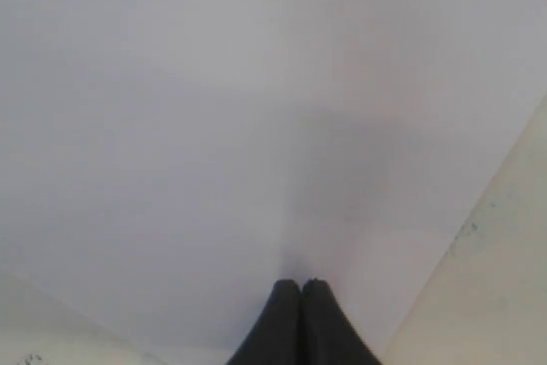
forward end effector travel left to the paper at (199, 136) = 0.02 m.
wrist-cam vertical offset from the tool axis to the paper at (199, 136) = Up by 0.04 m.
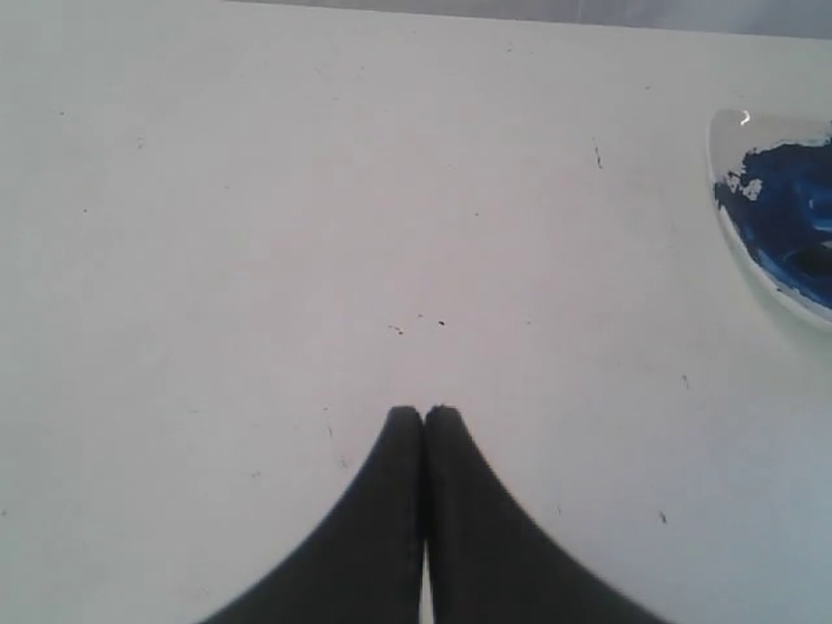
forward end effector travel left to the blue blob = 0.27 m.
